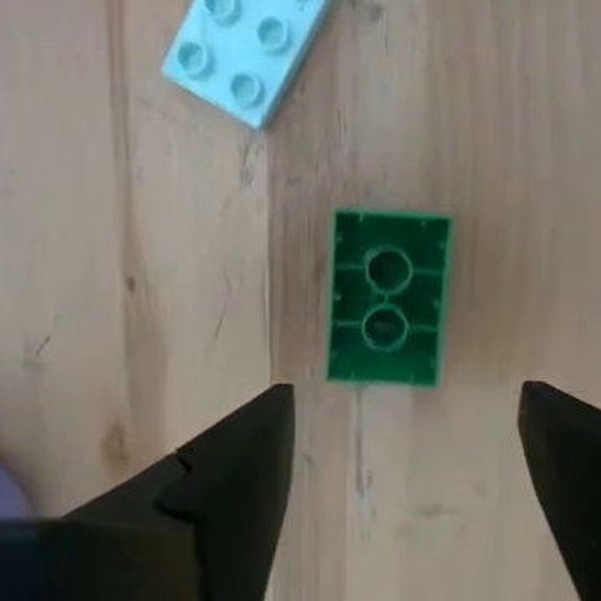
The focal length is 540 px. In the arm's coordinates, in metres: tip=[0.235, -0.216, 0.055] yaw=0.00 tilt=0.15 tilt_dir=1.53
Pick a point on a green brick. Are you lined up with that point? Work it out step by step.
Green brick: pixel (391, 242)
Going straight down, the gripper lands at: (389, 346)
Gap right in the picture ≈ 0.001 m
Gap up in the picture ≈ 0.028 m
Picture right, in the arm's axes = (cos(yaw), sin(yaw)) = (cos(0.00), sin(0.00)) = (1.000, 0.000)
Picture up, in the arm's axes = (-sin(yaw), cos(yaw)) = (0.000, 1.000)
Move = gap right × picture right + gap up × picture up = 0.001 × (1.000, 0.000) + 0.028 × (0.000, 1.000) = (0.001, 0.028) m
New position = tip + move = (0.235, -0.216) + (0.001, 0.028) = (0.236, -0.188) m
Distance to move = √(0.001² + 0.028²) = 0.028 m
Lined up (within 0.02 m)? 0.028 ≥ 0.02, so no
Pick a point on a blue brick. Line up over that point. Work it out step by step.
Blue brick: pixel (239, 49)
Going straight down, the gripper lands at: (389, 346)
Gap right in the picture ≈ -0.040 m
Gap up in the picture ≈ 0.080 m
Picture right, in the arm's axes = (cos(yaw), sin(yaw)) = (cos(0.00), sin(0.00)) = (1.000, 0.000)
Picture up, in the arm's axes = (-sin(yaw), cos(yaw)) = (0.000, 1.000)
Move = gap right × picture right + gap up × picture up = -0.040 × (1.000, 0.000) + 0.080 × (0.000, 1.000) = (-0.040, 0.080) m
New position = tip + move = (0.235, -0.216) + (-0.040, 0.080) = (0.195, -0.136) m
Distance to move = √((-0.040)² + 0.080²) = 0.089 m
Lined up already (within 0.02 m)? 0.089 ≥ 0.02, so no
